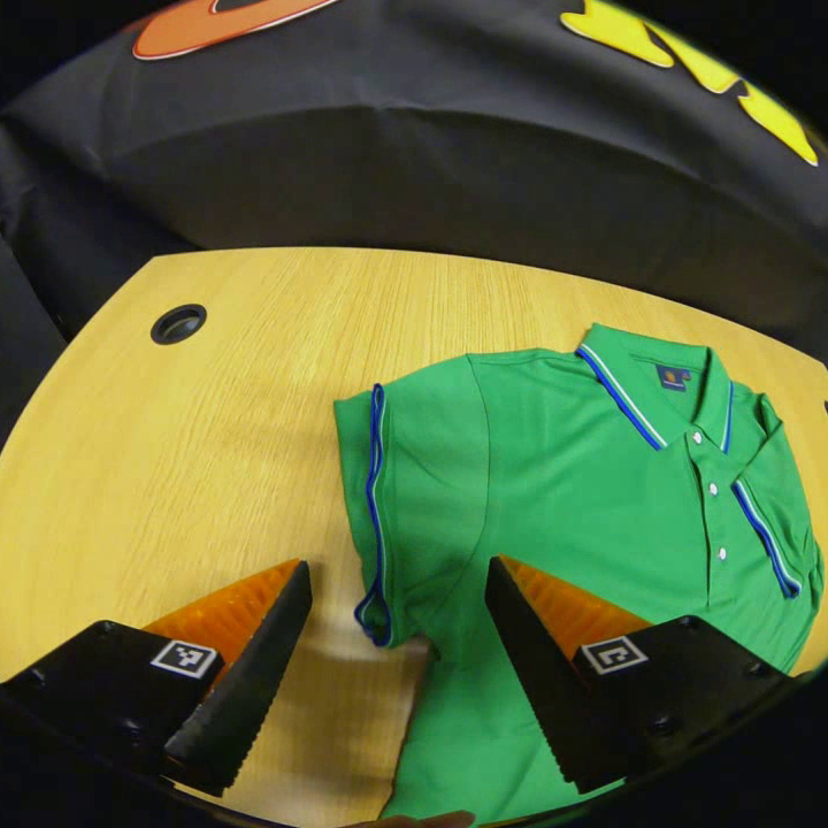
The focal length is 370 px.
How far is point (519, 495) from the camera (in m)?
0.187
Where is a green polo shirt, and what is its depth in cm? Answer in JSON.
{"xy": [593, 461], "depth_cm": 20.0}
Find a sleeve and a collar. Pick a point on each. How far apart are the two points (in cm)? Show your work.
Sleeve: at (409, 423), depth ≈ 21.1 cm
Collar: at (619, 352), depth ≈ 24.7 cm
Difference in the image plane ≈ 17.6 cm
Depth difference = 24.7 - 21.1 = 3.6 cm
Total distance = √(difference in the image plane² + depth difference²) = √(17.6² + 3.6²) = 18.0 cm
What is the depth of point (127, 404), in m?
0.214
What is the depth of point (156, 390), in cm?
22.3
